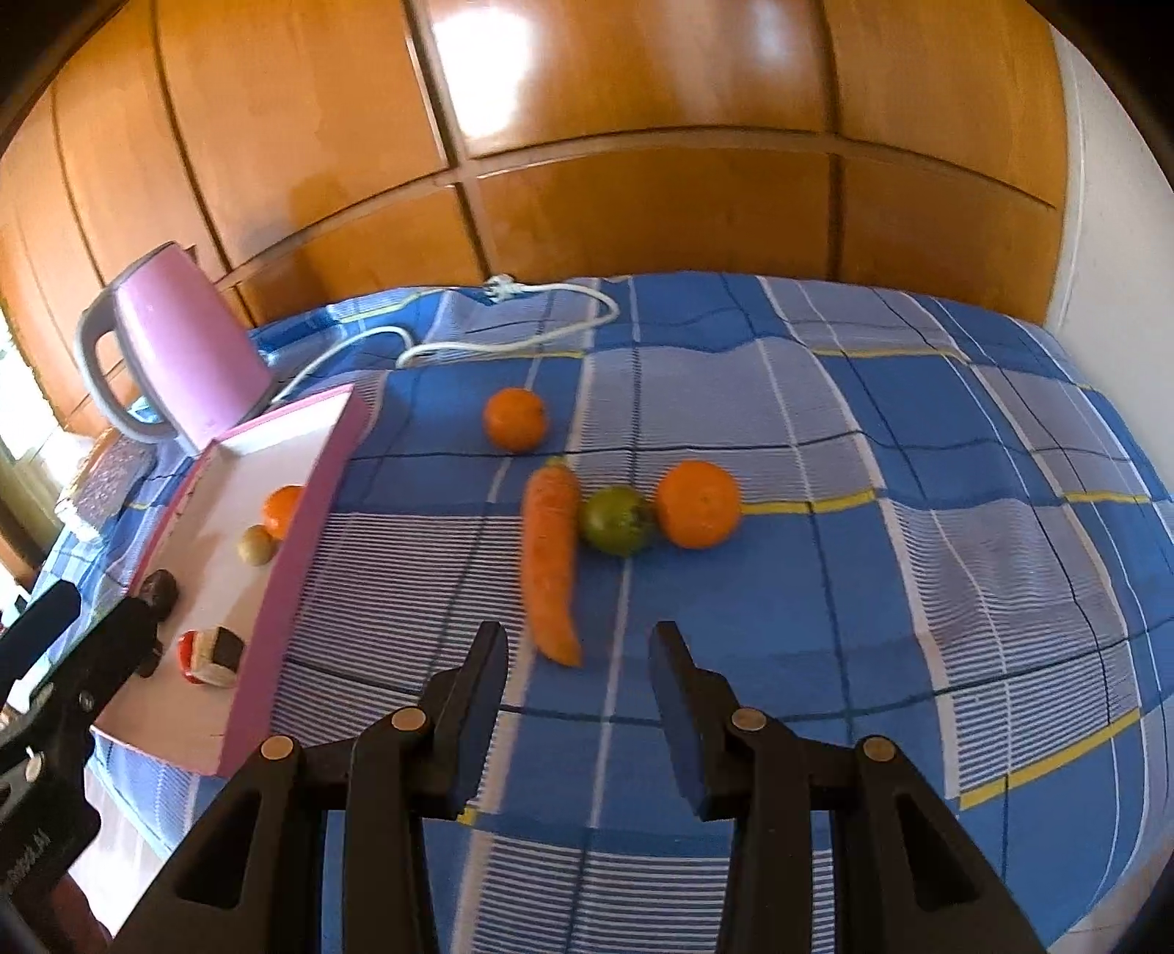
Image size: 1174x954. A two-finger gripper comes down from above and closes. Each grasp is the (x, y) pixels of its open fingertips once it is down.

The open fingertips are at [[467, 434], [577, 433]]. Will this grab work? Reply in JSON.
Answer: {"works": true}

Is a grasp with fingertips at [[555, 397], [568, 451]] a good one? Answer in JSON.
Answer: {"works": false, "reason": "slips"}

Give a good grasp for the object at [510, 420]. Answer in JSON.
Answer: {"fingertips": [[480, 440], [559, 424]]}

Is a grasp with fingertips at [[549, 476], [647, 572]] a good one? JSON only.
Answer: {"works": true}

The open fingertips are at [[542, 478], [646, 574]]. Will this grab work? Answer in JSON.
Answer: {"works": true}

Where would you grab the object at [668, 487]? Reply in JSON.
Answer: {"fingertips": [[485, 550], [606, 472]]}

